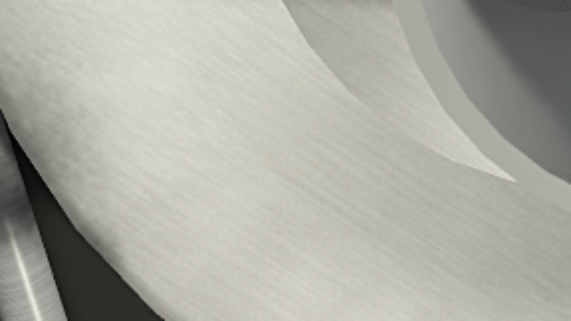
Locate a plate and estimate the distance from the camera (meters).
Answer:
(314, 135), 0.209 meters

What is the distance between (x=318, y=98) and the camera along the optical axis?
0.208 metres

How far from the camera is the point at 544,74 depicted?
171mm

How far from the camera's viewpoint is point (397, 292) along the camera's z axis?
212 millimetres

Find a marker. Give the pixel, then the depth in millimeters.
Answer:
(6, 236), 208 millimeters

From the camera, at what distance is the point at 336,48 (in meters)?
0.207

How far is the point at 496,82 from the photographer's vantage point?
0.499 feet

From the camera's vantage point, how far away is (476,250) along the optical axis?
21.5cm
